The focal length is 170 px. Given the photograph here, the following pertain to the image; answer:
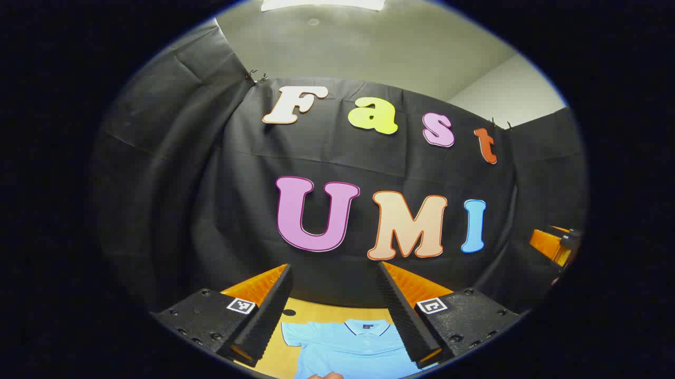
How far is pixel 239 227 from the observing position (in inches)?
23.78

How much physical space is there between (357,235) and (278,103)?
828 mm

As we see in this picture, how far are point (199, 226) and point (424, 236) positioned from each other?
968 millimetres

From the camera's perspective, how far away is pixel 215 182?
62.3cm

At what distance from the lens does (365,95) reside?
771mm

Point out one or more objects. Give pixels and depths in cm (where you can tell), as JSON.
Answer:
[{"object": "black cloth wall", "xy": [221, 174], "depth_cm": 63.1}, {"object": "light blue polo shirt", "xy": [352, 347]}]

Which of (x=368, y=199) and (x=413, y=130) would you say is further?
(x=413, y=130)

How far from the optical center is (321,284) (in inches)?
23.01

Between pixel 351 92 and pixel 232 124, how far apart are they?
26.38 inches

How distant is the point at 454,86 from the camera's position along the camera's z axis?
1.799 m

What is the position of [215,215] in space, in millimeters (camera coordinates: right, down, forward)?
(-541, 122, 600)

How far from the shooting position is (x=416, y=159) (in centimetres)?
64.5

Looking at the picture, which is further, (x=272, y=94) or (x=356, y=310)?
(x=272, y=94)

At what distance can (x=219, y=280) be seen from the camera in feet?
1.731

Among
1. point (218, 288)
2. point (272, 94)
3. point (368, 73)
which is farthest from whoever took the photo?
point (368, 73)

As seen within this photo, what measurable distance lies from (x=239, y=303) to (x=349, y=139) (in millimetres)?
701

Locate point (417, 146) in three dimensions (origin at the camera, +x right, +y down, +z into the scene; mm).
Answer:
(356, -229, 665)

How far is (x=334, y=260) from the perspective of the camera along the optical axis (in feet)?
1.927
